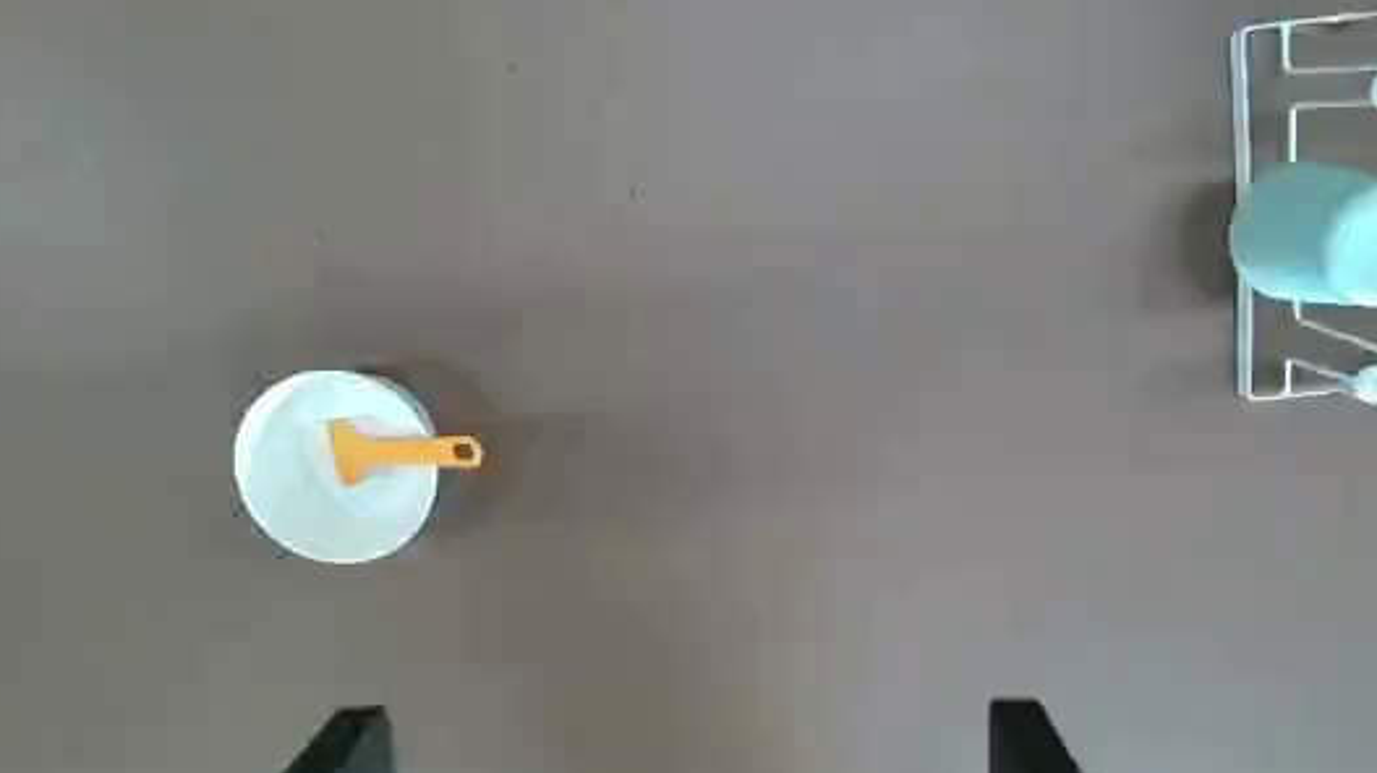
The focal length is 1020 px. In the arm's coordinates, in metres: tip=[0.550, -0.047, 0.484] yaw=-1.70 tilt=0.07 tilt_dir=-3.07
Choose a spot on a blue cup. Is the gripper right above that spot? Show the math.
Blue cup: at (1323, 233)
Going straight down, the gripper lands at: (734, 301)
Gap right in the image: about 0.286 m
Gap up in the image: about 0.048 m
Image right, in the arm's axes = (cos(yaw), sin(yaw)) = (cos(-1.70), sin(-1.70)) = (-0.129, -0.992)
Image up, in the arm's axes = (-sin(yaw), cos(yaw)) = (0.992, -0.129)
Move = gap right * image right + gap up * image up = 0.286 * (-0.129, -0.992) + 0.048 * (0.992, -0.129) = (0.011, -0.290) m
Target = tip + move = (0.550, -0.047) + (0.011, -0.290) = (0.561, -0.337) m
Length of the move = sqrt(0.011^2 + (-0.290)^2) = 0.290 m
Lined up (within 0.02 m)? 0.290 >= 0.02, so no
